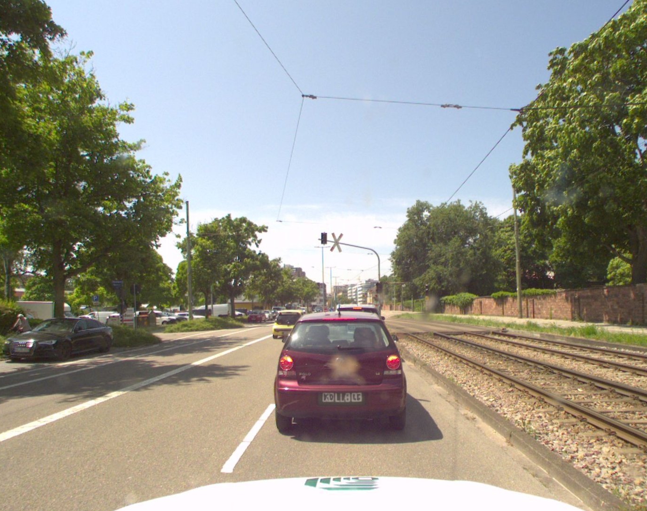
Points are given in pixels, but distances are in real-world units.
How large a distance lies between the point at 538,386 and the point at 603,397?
1.23 m

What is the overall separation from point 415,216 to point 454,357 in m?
63.3

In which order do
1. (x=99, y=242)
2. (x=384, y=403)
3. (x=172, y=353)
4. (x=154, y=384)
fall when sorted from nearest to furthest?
(x=384, y=403) < (x=154, y=384) < (x=172, y=353) < (x=99, y=242)

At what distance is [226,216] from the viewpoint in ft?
167

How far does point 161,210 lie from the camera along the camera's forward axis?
21989 mm

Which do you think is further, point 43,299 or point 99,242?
point 43,299

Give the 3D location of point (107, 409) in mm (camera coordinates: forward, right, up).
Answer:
(6800, -3286, -2327)

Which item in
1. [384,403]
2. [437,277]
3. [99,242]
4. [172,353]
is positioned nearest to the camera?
[384,403]

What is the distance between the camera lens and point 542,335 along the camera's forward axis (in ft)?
63.6

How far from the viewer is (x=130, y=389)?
8367mm

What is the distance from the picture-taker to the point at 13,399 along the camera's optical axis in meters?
8.00

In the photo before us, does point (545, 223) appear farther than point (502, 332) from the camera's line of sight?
Yes

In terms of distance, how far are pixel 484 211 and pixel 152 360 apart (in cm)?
6614

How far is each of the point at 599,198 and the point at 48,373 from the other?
848 inches

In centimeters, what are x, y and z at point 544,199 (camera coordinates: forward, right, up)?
(2646, 1285, 312)

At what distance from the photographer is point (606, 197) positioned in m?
20.8

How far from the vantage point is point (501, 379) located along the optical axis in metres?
8.99

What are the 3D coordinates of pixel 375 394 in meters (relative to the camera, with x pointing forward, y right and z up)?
(5.05, 0.60, -1.57)

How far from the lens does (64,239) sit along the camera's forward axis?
20.3 meters

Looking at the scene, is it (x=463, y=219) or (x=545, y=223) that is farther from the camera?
(x=463, y=219)

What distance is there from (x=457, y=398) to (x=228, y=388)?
4228 millimetres

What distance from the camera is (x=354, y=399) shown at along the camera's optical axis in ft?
16.6

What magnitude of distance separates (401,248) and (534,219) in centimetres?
4736
